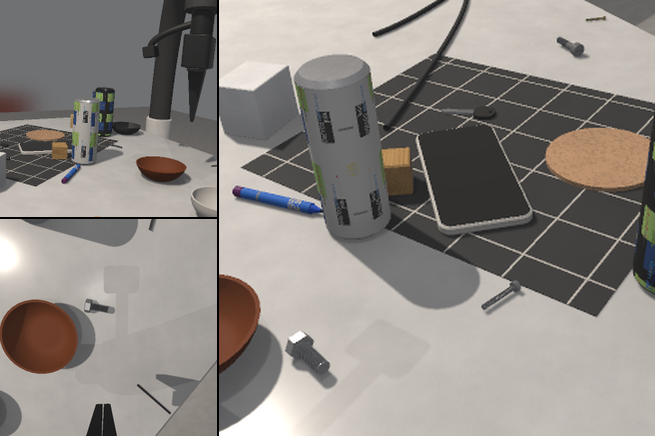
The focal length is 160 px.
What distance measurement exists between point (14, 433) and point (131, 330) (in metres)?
0.251

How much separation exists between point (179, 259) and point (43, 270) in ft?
0.583

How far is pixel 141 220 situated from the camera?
199 millimetres

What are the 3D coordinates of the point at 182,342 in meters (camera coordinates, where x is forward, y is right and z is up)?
(0.236, 0.107, -0.022)

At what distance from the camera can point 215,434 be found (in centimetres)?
124.4

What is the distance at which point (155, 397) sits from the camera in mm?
257

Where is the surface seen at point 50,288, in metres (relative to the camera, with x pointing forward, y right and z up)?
(0.218, -0.077, 0.052)

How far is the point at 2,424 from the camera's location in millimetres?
268

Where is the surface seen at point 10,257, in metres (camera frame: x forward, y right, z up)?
(0.209, -0.125, 0.089)

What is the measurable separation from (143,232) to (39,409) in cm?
29.4

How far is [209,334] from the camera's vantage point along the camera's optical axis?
0.233m

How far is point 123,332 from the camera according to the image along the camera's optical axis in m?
0.232

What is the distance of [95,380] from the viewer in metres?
0.250

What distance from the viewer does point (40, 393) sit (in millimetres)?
255

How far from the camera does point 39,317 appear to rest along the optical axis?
0.223 meters
